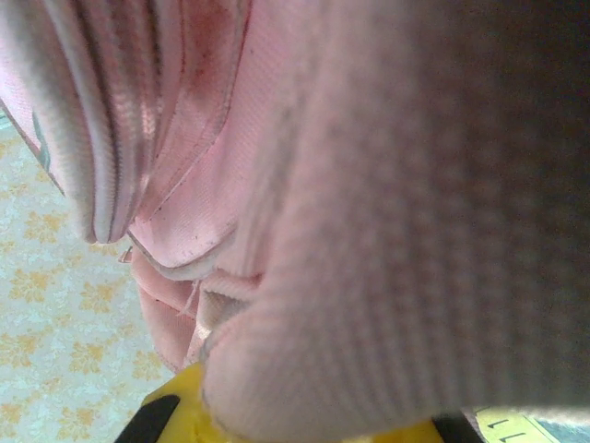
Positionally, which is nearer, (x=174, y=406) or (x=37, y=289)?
(x=174, y=406)

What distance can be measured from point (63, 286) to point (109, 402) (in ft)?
0.656

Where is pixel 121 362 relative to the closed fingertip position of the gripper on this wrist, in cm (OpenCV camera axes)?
(-29.3, 20.1, 49.5)

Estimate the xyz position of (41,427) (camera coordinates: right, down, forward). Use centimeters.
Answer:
(-37.9, 30.8, 52.7)

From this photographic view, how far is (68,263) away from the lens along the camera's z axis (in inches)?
22.90

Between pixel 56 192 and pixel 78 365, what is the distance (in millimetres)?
281

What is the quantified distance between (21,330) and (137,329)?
0.162 metres

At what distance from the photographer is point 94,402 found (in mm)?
562

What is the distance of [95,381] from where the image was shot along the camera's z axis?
0.568 meters

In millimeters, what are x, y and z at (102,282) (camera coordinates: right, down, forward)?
(-328, 108, 598)

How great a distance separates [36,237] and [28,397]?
0.237 metres

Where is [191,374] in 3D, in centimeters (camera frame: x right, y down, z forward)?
(-2.1, 3.1, 7.0)

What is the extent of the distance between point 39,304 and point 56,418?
17.3 centimetres

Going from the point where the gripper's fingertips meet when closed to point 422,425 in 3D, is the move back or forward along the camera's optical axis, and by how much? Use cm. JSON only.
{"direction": "back", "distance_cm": 3.8}

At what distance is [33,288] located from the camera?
0.555 metres

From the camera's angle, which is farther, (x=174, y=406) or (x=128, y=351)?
(x=128, y=351)

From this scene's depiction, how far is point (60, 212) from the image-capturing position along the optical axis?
0.590m

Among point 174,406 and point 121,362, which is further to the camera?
point 121,362

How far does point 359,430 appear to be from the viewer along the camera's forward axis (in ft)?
0.190

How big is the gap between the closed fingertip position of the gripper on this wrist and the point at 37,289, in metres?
0.622

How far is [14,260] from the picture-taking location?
550 mm

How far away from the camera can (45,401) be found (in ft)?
1.755

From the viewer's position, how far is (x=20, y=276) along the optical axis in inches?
21.64

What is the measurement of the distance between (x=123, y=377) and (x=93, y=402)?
52mm
